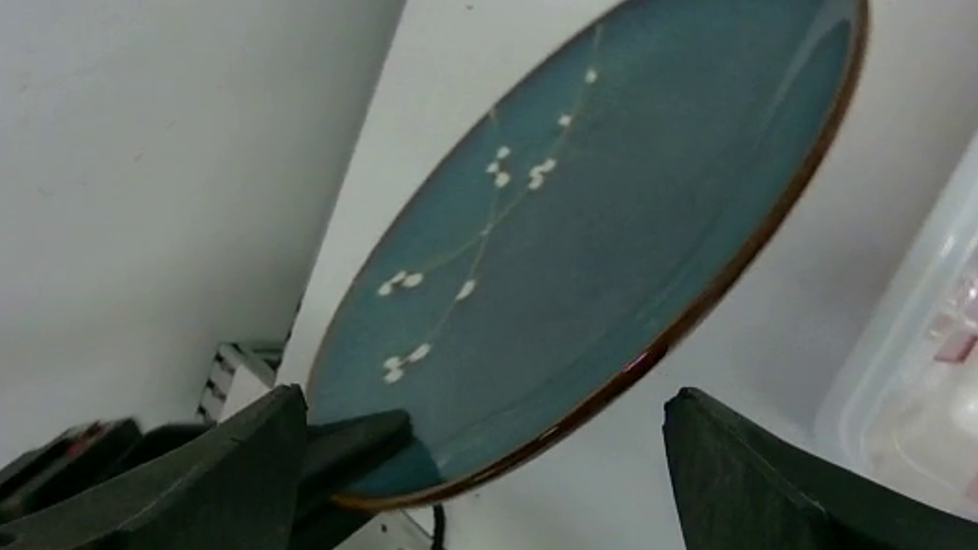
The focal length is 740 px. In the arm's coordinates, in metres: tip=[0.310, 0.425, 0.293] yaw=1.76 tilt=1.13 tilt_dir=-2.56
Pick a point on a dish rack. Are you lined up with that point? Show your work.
Dish rack: at (954, 405)
Going straight down, the gripper lands at: (544, 399)
Gap right in the image ≈ 0.050 m
Gap up in the image ≈ -0.005 m
Image right, in the arm's axes = (cos(yaw), sin(yaw)) = (cos(1.76), sin(1.76)) = (-0.188, 0.982)
Image up, in the arm's axes = (-sin(yaw), cos(yaw)) = (-0.982, -0.188)
Move = gap right × image right + gap up × image up = 0.050 × (-0.188, 0.982) + (-0.005) × (-0.982, -0.188) = (-0.004, 0.050) m
New position = tip + move = (0.310, 0.425) + (-0.004, 0.050) = (0.306, 0.475) m
Distance to move = √((-0.004)² + 0.050²) = 0.050 m
Lined up (within 0.02 m)? 0.050 ≥ 0.02, so no
